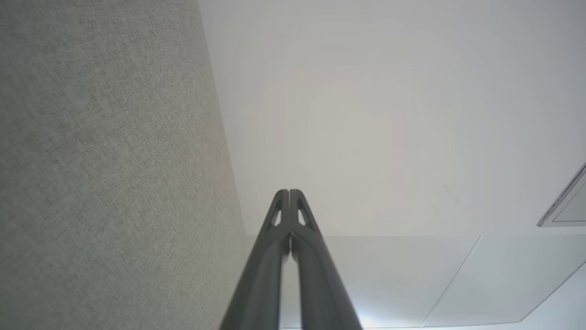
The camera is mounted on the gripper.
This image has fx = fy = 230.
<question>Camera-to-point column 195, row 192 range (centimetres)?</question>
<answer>27.2 centimetres.</answer>
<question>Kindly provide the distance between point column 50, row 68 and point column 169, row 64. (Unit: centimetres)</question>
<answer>12.3 centimetres.</answer>
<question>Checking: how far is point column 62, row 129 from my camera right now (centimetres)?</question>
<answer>12.6 centimetres.</answer>
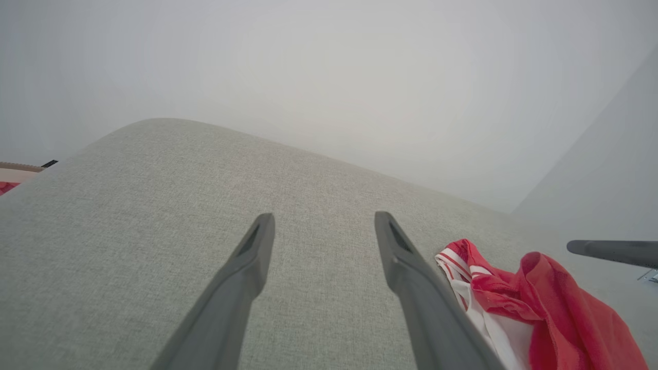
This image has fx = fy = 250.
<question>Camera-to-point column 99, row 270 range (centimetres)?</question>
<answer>18.8 centimetres.</answer>
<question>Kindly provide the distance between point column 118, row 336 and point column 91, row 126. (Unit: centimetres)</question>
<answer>76.8 centimetres.</answer>
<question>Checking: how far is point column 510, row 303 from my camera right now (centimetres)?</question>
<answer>20.8 centimetres.</answer>
